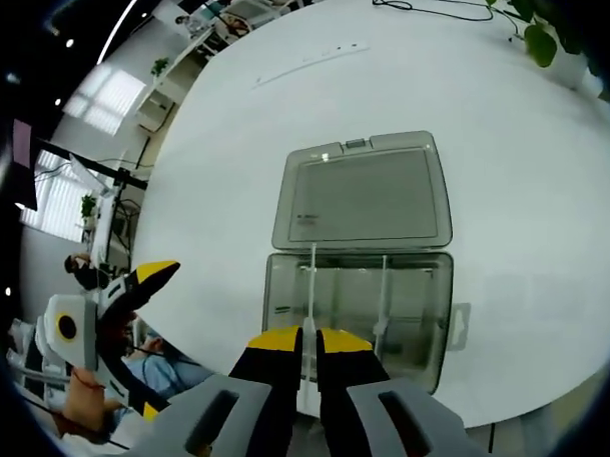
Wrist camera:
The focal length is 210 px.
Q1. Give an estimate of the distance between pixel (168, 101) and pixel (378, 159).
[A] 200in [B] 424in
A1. A

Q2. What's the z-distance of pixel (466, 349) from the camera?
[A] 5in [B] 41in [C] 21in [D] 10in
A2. A

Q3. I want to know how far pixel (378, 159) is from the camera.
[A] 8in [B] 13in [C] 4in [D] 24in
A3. A

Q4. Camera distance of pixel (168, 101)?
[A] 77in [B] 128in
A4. B

